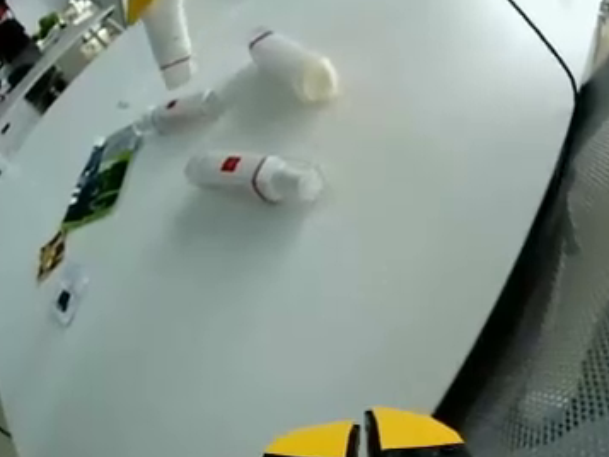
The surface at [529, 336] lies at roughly 16.8 cm from the camera.
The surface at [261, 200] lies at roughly 28.2 cm from the camera.
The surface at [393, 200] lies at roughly 23.8 cm from the camera.
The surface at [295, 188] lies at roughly 25.7 cm from the camera.
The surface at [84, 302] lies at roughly 31.2 cm from the camera.
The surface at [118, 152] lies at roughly 42.6 cm from the camera.
